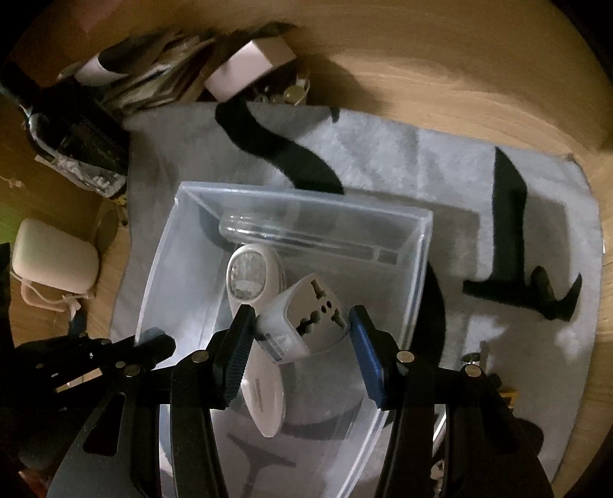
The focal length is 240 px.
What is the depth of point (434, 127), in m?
0.22
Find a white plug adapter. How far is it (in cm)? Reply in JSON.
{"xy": [303, 322], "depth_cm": 9.8}
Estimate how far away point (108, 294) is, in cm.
24.8
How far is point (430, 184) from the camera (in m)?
0.18
